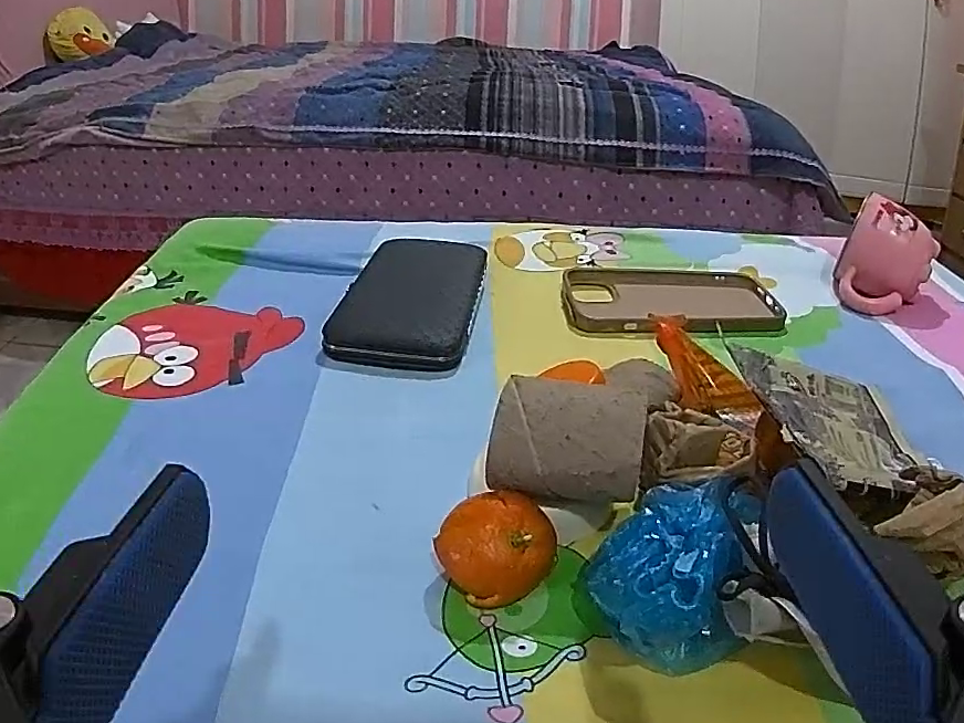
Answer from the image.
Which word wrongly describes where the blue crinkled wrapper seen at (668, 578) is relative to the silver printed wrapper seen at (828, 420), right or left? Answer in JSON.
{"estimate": "right"}
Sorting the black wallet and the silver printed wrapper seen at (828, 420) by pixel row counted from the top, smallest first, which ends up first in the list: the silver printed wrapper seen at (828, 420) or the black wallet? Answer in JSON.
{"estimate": "the black wallet"}
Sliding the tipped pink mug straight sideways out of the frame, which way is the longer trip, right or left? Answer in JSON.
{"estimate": "left"}
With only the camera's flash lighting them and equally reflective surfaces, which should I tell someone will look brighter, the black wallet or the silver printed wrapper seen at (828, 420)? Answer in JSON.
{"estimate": "the silver printed wrapper"}
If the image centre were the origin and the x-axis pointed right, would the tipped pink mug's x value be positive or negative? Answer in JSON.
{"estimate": "positive"}
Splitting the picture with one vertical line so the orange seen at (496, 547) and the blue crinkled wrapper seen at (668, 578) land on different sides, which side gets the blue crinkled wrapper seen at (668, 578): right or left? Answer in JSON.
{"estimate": "right"}
